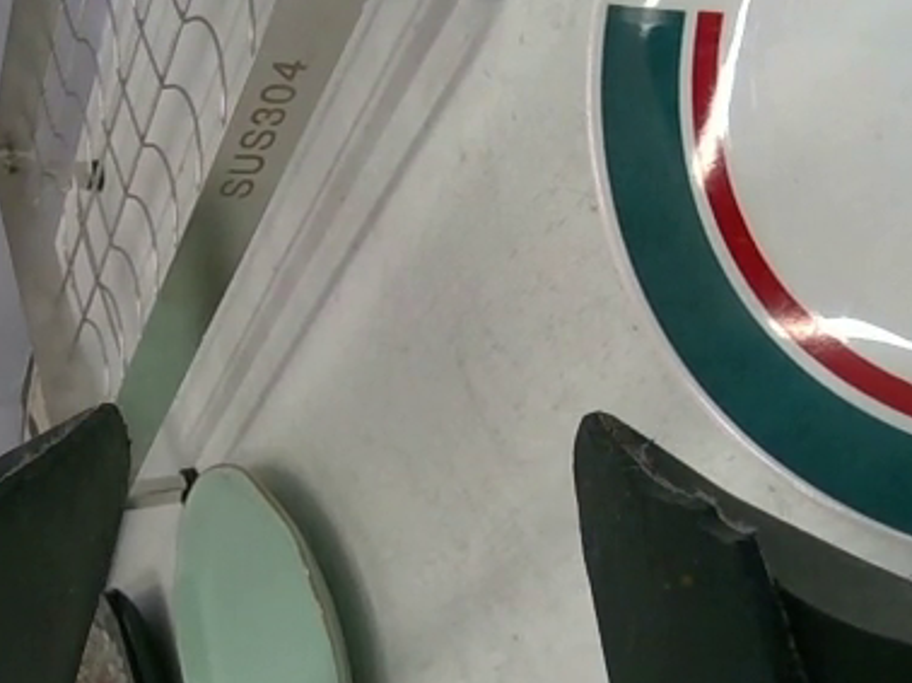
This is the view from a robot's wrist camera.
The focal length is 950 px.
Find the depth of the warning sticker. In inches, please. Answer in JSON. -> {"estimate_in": null}
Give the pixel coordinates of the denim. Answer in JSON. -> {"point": null}
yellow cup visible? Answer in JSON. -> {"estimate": false}
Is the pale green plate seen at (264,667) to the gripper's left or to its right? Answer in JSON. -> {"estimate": "left"}
